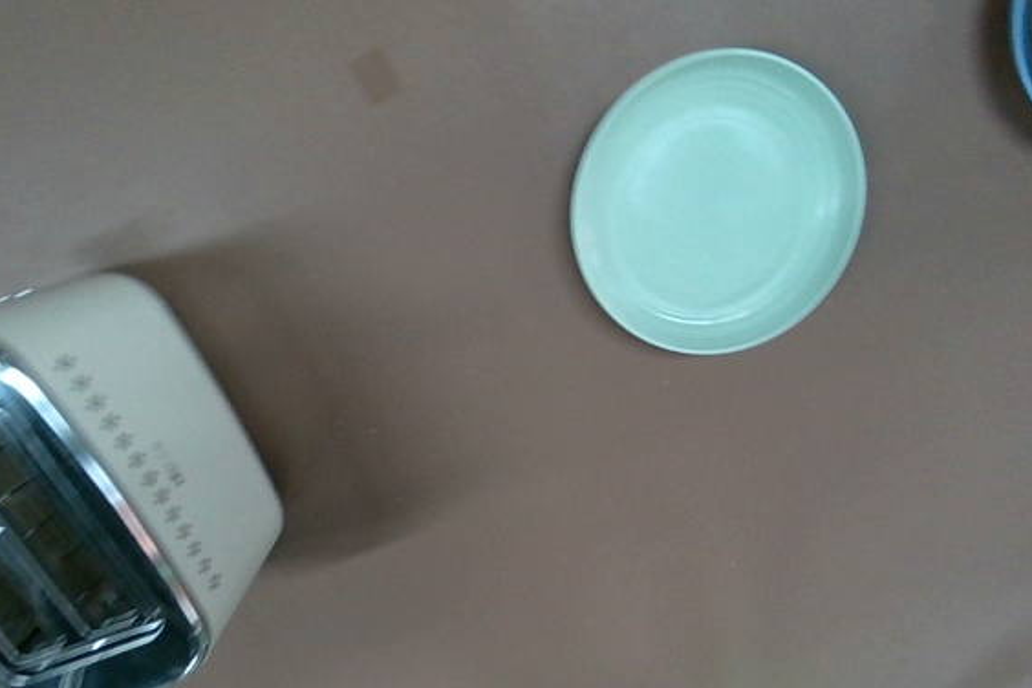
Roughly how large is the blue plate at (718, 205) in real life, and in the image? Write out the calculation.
Real size ≈ 20.1 cm
Opposite edges: (718, 50), (718, 352)
Size in pixels = 352 - 50 = 302 px
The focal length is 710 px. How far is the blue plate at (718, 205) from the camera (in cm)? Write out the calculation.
Distance from the camera = focal length · real size / size in pixels = 710 · 20.1 / 302 = 47.3 cm
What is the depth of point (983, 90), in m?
0.475
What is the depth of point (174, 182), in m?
0.499
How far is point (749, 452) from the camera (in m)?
0.580
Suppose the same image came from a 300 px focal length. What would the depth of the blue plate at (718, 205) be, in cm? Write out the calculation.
Distance from the camera = focal length · real size / size in pixels = 300 · 20.1 / 302 = 20.0 cm
